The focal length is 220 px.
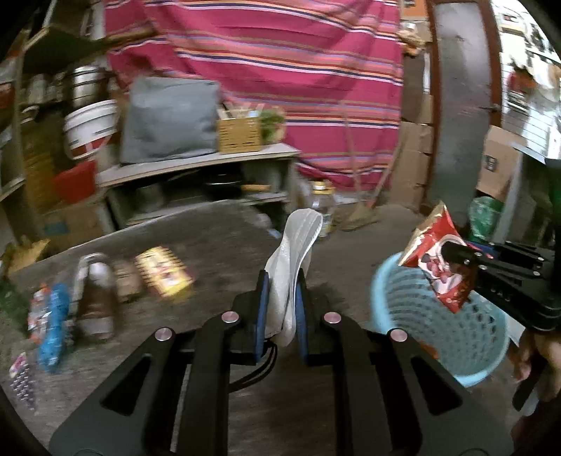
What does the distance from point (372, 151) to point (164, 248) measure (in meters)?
1.43

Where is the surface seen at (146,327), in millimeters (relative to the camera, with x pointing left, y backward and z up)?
(168, -210, -130)

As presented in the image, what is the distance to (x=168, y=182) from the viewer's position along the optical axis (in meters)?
0.85

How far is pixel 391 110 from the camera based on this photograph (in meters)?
1.24

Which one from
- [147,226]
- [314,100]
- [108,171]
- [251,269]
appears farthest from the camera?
[314,100]

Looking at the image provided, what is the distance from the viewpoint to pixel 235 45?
2.625ft

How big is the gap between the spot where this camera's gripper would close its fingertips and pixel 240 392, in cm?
13.0

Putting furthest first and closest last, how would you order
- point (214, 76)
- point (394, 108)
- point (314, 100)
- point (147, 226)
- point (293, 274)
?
point (394, 108), point (314, 100), point (214, 76), point (147, 226), point (293, 274)

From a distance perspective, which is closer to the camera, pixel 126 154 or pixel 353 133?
pixel 126 154

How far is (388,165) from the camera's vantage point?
1.44 m

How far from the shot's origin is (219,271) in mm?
300

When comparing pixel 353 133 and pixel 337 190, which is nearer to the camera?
pixel 353 133

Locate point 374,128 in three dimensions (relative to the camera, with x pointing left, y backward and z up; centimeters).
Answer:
(-64.3, -128.9, 64.9)

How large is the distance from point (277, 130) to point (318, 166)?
45.7 cm

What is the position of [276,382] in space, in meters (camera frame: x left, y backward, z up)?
(0.004, -0.164, -0.149)

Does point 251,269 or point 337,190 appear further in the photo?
point 337,190

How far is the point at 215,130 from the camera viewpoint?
2.437 ft

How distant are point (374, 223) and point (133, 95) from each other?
5.024 feet

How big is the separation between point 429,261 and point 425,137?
5.218 feet

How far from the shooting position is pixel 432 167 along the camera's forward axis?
127.9cm

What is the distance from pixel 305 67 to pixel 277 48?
18.9 centimetres

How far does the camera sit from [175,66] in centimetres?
75.8

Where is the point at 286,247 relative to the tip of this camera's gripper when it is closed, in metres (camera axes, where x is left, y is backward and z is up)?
(-0.004, -0.003, 0.020)

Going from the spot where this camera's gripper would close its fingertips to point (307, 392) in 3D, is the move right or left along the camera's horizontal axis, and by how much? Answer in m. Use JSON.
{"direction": "right", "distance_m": 0.025}

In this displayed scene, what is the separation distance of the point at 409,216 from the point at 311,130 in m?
0.98

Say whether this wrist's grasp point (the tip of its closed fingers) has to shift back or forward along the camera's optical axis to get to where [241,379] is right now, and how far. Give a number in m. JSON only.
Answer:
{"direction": "forward", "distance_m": 0.036}

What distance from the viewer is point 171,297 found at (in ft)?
0.79
